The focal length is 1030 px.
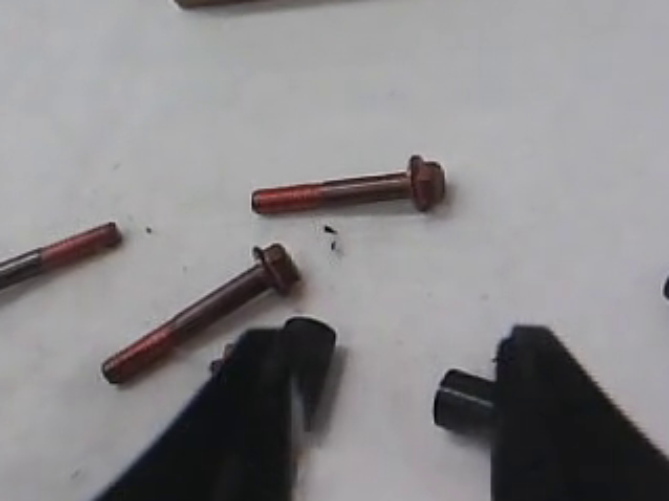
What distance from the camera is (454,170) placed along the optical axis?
37.4 cm

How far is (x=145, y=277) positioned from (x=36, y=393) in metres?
0.05

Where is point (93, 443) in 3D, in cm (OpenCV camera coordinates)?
(-7.9, 6.2, 35.3)

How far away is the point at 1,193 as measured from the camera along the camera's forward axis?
434 millimetres

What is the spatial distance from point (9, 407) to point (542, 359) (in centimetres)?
29.7

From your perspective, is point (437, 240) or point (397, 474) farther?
point (437, 240)

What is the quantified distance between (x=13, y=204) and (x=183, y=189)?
7.5 centimetres

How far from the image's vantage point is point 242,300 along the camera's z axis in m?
0.36

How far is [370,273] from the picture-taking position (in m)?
0.36

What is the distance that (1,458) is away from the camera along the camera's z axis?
360 millimetres

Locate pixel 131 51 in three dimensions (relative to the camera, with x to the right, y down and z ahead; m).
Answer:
(-0.093, -0.091, 0.466)

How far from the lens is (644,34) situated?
38.5 cm

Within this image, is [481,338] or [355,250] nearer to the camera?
[481,338]

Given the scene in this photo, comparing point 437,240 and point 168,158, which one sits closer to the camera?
point 437,240

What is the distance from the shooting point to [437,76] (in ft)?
1.32

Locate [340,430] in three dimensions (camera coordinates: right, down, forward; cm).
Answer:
(0.2, 5.6, 32.9)

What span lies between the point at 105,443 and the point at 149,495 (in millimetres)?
277

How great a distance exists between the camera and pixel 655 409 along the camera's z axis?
0.30 meters

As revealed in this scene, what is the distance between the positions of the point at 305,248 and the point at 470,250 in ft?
0.20

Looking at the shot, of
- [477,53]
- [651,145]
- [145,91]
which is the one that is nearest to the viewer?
[651,145]

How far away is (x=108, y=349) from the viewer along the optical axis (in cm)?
37.3

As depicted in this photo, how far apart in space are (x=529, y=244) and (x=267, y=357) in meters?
0.25

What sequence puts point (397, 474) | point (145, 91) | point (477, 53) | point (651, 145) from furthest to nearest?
point (145, 91) → point (477, 53) → point (651, 145) → point (397, 474)
